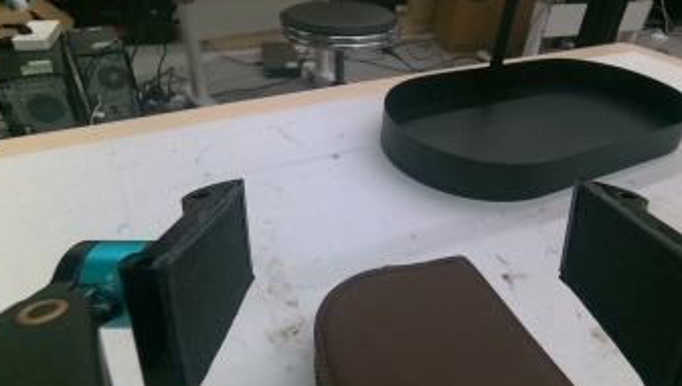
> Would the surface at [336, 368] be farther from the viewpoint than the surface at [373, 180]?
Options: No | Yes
No
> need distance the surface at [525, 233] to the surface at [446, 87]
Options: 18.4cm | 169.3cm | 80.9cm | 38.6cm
18.4cm
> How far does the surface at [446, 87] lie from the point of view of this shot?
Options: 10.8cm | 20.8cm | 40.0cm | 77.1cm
40.0cm
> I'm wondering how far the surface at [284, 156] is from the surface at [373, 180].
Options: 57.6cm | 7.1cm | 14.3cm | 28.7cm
7.1cm
